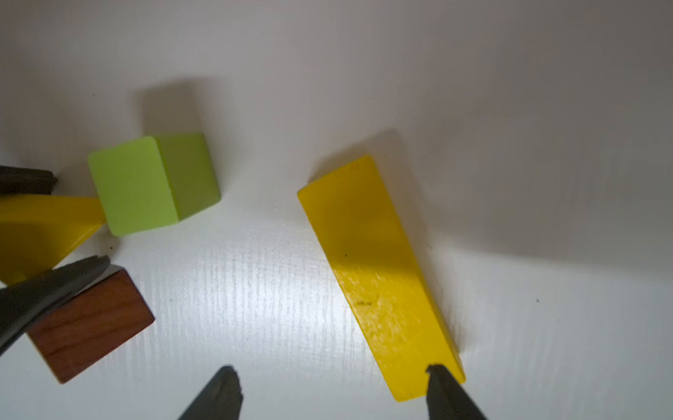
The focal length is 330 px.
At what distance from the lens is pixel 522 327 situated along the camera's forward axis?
141 millimetres

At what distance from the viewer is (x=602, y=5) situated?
0.111 metres

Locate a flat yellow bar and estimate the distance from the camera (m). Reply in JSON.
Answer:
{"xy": [379, 277], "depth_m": 0.125}

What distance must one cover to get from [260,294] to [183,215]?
5.3 cm

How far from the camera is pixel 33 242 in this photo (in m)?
0.127

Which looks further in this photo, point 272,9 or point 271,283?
point 271,283

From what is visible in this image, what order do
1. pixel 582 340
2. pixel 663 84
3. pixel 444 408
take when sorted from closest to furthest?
pixel 444 408 → pixel 663 84 → pixel 582 340

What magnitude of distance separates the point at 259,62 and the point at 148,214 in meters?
0.068

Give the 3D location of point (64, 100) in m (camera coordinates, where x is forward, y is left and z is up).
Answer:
(0.142, 0.122, 0.046)

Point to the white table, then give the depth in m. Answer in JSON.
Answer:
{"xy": [562, 318], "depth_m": 0.138}

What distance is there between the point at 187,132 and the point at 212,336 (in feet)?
0.307

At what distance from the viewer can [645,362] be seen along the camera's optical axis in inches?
5.40

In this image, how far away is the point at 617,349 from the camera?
0.451ft

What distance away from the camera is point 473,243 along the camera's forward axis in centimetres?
13.6

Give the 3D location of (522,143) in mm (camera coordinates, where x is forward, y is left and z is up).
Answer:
(124, -69, 23)

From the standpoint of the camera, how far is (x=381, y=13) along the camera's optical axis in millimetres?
119

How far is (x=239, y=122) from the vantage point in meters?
0.134

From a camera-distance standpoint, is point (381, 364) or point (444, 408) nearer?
point (444, 408)

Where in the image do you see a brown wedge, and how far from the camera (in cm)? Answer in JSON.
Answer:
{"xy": [93, 323], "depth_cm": 14.9}

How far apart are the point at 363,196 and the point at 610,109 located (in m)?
0.091
